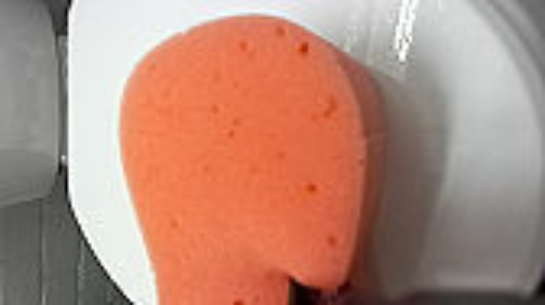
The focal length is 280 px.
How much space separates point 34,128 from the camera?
16.84 inches

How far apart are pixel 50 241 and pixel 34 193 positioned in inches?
10.17

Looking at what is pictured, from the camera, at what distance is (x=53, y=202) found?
65.9 cm

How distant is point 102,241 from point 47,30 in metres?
0.334

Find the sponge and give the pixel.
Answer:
(244, 163)

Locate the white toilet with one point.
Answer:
(472, 180)

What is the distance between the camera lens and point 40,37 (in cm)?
41.5

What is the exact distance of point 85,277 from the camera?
2.500 feet

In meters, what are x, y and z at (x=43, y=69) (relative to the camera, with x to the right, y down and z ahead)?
(-0.331, -0.128, 0.422)

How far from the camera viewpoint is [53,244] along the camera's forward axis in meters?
0.682

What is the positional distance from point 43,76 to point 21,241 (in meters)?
0.431

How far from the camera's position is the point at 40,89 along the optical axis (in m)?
0.423

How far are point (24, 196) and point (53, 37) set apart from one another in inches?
10.69

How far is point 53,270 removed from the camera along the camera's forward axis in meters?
0.696

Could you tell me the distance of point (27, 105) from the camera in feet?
1.364

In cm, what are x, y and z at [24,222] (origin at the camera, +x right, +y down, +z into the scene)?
(-53.4, 14.9, 62.5)
